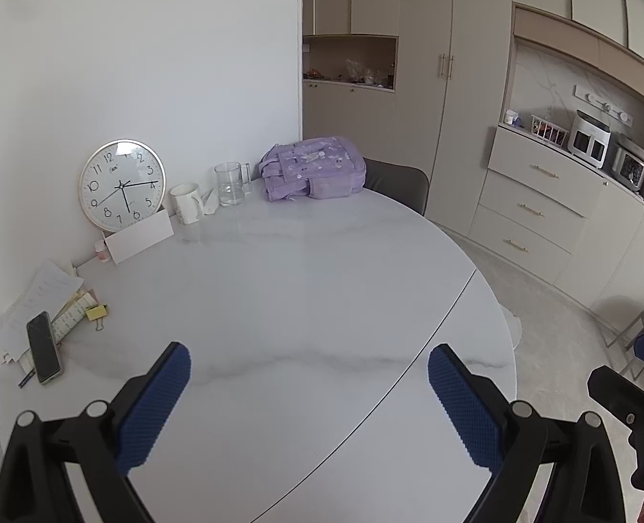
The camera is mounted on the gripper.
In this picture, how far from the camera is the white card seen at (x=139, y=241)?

The white card seen at (x=139, y=241) has a depth from the camera of 66.8 centimetres.

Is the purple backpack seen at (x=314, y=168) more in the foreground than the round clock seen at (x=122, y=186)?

No.

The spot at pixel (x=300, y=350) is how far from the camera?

In this image, the depth of the spot at pixel (x=300, y=350) is roughly 49.1 centimetres.

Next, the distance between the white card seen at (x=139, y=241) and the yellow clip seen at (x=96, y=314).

Measured in 3D, the distance from the white card seen at (x=139, y=241) to the yellow clip seen at (x=96, y=314) is 24.3 centimetres.

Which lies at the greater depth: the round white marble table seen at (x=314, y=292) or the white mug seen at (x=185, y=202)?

Ranking the round white marble table seen at (x=314, y=292) and the white mug seen at (x=185, y=202) by depth, the farther comes out as the white mug.

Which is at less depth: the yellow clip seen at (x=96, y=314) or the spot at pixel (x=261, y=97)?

Of the yellow clip seen at (x=96, y=314) and the spot at pixel (x=261, y=97), the camera is closer to the yellow clip seen at (x=96, y=314).

